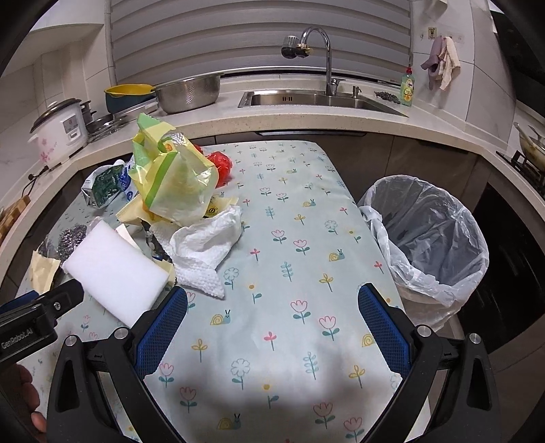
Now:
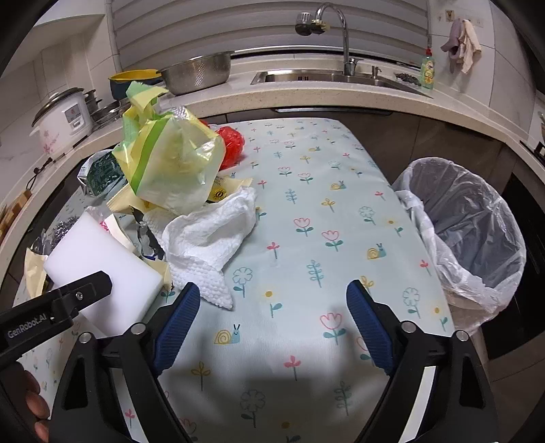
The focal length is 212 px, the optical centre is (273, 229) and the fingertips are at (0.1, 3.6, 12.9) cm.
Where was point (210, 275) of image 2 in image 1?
[207, 272]
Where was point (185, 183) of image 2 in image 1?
[188, 202]
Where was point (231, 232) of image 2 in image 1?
[222, 240]
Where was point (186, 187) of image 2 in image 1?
[189, 205]
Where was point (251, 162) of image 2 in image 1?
[237, 182]
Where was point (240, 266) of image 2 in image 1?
[229, 267]
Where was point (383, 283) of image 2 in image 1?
[341, 279]
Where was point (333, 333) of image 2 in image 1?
[301, 315]
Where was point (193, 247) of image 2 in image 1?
[193, 252]
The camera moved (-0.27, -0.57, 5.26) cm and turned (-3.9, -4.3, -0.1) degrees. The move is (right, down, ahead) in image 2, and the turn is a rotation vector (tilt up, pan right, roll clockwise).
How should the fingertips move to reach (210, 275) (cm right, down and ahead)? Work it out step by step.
Same point in image 1: (207, 272)
Lens distortion: small
With the camera's turn undone = (207, 272) rotated by (3.9, 4.3, 0.1) degrees = (225, 256)
Shift in y = 256 - 275 = -19 px
Pixels from centre = 256 - 229 = 27 px
Depth = (focal length * move down - pixels from centre * move ahead) / shift = (212 * (-0.57) - 27 * 5.26) / (-19) = (-120.84 - 142.02) / (-19) = -262.86 / (-19) = 13.8 cm
Right of the camera: about -4.3 cm
Down from the camera: about 3.2 cm
Offset = (right, down, depth) - fingertips = (-4.3, 3.2, 13.8) - (0.1, 3.6, 12.9) = (-4.4, -0.4, 0.9) cm
Between the fingers? maybe
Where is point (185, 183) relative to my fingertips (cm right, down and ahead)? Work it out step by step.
Same point in image 1: (188, 202)
Lens distortion: small
With the camera's turn undone = (188, 202) rotated by (3.9, 4.3, 0.1) degrees = (205, 188)
Shift in x = 205 - 185 = 20 px
Pixels from centre = 205 - 273 = -68 px
Depth = (focal length * move right - pixels from centre * move ahead) / shift = (212 * (-0.27) - (-68) * 5.26) / 20 = (-57.24 - (-357.68)) / 20 = 300.44 / 20 = 15.0 cm
Right of the camera: about -6.9 cm
Down from the camera: about -3.5 cm
Offset = (right, down, depth) - fingertips = (-6.9, -3.5, 15.0) - (0.1, 3.6, 12.9) = (-7.0, -7.1, 2.1) cm
Between the fingers? no
